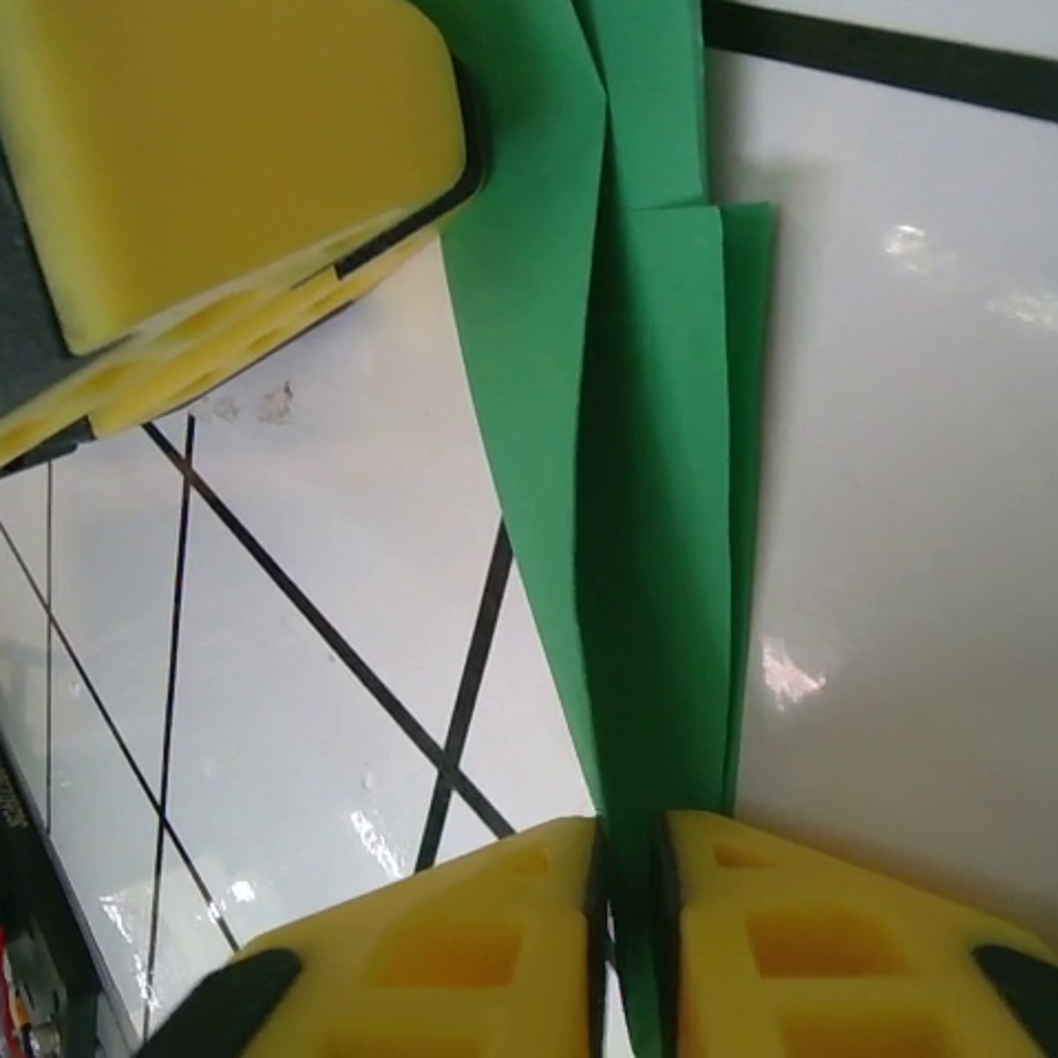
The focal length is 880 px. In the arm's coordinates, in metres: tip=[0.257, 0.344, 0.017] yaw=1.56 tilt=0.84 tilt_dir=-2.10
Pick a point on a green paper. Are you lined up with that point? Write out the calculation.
Green paper: pixel (520, 241)
Spot straight below the gripper: (656, 848)
Gap right in the image ≈ -0.014 m
Gap up in the image ≈ 0.066 m
Image right, in the arm's axes = (cos(yaw), sin(yaw)) = (cos(1.56), sin(1.56)) = (0.011, 1.000)
Image up, in the arm's axes = (-sin(yaw), cos(yaw)) = (-1.000, 0.011)
Move = gap right × image right + gap up × image up = -0.014 × (0.011, 1.000) + 0.066 × (-1.000, 0.011) = (-0.066, -0.013) m
New position = tip + move = (0.257, 0.344) + (-0.066, -0.013) = (0.191, 0.331) m
Length of the move = √((-0.066)² + (-0.013)²) = 0.067 m
Lined up (within 0.02 m)? 0.067 ≥ 0.02, so no
